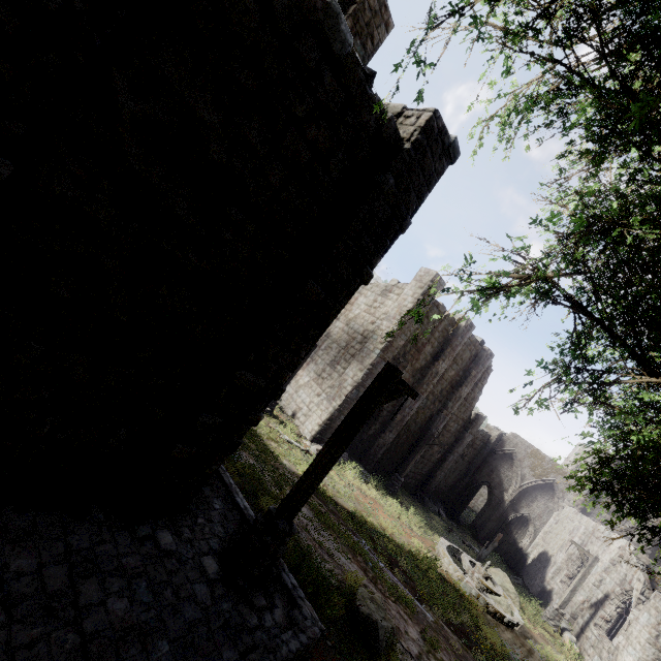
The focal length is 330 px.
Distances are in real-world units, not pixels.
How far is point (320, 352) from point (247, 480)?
12723 mm

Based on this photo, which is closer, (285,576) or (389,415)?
(285,576)

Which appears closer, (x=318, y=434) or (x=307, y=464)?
(x=307, y=464)

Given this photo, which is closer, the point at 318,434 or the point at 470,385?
the point at 318,434

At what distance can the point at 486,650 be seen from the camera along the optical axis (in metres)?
11.0

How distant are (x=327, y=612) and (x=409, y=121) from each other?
1027 centimetres

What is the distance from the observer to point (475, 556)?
2125 centimetres

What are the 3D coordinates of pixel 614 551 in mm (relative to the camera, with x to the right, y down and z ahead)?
(17290, 13448, 20156)

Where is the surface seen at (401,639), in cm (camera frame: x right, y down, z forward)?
(183, 801, 855)

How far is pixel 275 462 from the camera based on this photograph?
43.8ft

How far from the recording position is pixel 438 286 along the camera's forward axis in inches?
774

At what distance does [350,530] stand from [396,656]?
14.9ft

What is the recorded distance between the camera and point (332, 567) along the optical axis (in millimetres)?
9406

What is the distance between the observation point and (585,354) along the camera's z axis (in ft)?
13.1

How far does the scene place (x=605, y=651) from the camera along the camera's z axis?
1675 cm

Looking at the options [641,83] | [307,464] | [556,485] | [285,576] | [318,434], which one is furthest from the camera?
[556,485]

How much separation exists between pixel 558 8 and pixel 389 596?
1307cm

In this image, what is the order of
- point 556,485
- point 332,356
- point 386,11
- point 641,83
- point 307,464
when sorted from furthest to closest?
1. point 556,485
2. point 332,356
3. point 307,464
4. point 386,11
5. point 641,83

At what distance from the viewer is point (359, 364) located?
19594mm

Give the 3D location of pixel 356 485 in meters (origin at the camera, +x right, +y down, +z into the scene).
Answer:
(1.39, 8.21, 17.45)

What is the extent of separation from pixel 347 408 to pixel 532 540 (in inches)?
951

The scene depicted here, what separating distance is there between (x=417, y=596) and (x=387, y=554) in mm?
1685

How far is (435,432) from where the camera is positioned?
2519 cm
